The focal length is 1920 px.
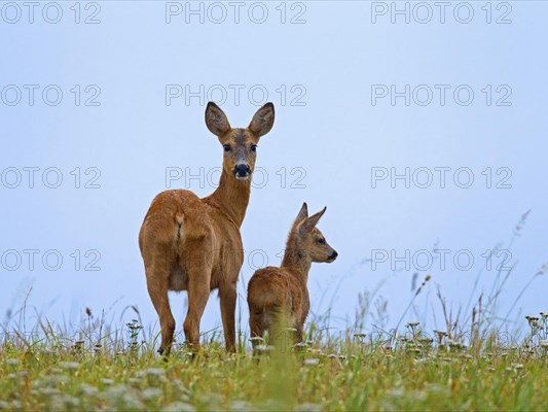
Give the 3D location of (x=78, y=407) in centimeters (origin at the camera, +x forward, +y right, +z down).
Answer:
(1137, -115, 119)

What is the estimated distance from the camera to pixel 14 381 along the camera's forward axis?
12.5 meters

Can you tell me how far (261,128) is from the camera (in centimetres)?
2362

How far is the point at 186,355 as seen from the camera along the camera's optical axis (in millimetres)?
17075

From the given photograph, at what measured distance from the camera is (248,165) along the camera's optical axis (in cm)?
2228

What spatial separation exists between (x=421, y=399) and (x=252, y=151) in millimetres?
11688

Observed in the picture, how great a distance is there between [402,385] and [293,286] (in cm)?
797

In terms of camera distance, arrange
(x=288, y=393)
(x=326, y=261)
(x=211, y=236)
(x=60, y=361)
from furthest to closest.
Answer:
(x=326, y=261), (x=211, y=236), (x=60, y=361), (x=288, y=393)

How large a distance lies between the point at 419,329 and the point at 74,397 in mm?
7877

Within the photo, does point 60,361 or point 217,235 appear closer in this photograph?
point 60,361

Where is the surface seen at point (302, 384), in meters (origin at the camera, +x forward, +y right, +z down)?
(12.77, 0.19, 1.18)

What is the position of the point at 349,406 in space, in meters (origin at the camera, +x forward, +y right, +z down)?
(11.57, 0.45, 1.20)

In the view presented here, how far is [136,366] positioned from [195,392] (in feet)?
11.1

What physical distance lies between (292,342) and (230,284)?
2.12 meters

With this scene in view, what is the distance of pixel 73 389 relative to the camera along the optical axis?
12.1m

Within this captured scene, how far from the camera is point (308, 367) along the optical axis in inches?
547

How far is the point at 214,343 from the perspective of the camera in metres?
19.8

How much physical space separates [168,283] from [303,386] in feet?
22.7

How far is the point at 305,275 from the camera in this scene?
23.3 m

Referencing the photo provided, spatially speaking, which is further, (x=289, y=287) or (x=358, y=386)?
(x=289, y=287)

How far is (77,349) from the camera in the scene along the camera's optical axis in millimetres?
17774

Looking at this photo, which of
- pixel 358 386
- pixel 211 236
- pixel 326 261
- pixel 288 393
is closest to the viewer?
pixel 288 393

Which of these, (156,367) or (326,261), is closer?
(156,367)
